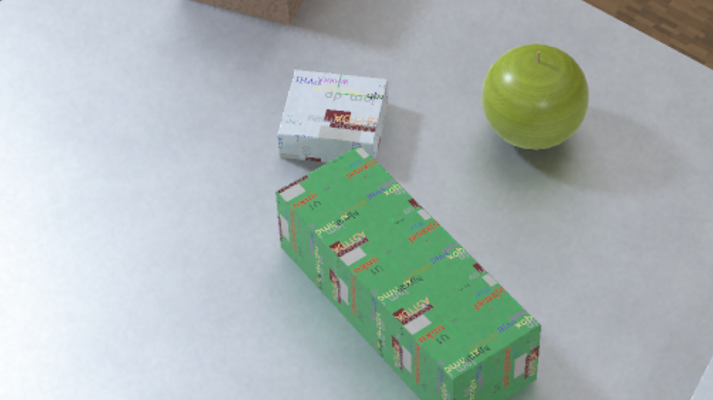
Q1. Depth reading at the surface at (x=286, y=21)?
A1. 5.0ft.

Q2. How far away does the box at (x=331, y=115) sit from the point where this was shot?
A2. 4.6ft.

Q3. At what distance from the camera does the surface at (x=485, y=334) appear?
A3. 4.0ft.

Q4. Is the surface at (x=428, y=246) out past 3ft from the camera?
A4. Yes.

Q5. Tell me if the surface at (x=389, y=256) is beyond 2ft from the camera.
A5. Yes.

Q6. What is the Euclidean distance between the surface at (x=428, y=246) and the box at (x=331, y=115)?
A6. 0.6ft.

